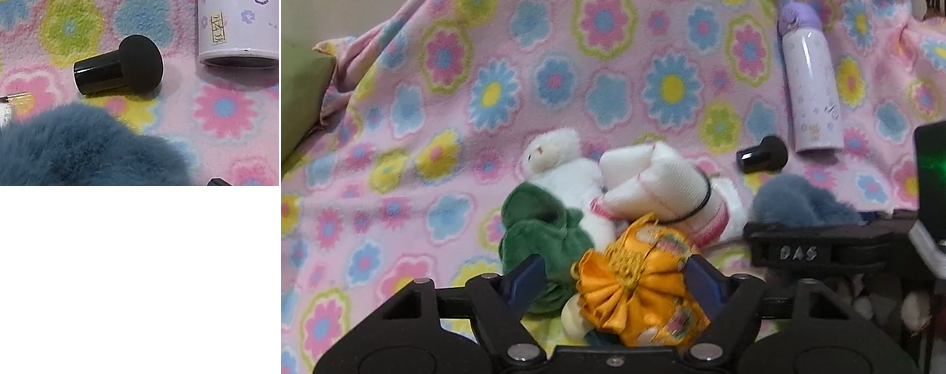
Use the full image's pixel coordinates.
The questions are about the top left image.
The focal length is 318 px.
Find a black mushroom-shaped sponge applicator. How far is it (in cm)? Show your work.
Position in the image: (118, 71)
Edges: (75, 81), (162, 59)
Size in the image = sqrt((162 - 75)^2 + (81 - 59)^2) = 90 px
True size: about 5.7 cm
Depth = focal length * true size / size in the image = 318 * 5.7 / 90 = 20.1 cm
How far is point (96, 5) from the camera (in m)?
0.228
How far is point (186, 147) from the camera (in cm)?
16.8
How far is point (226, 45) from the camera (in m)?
0.178
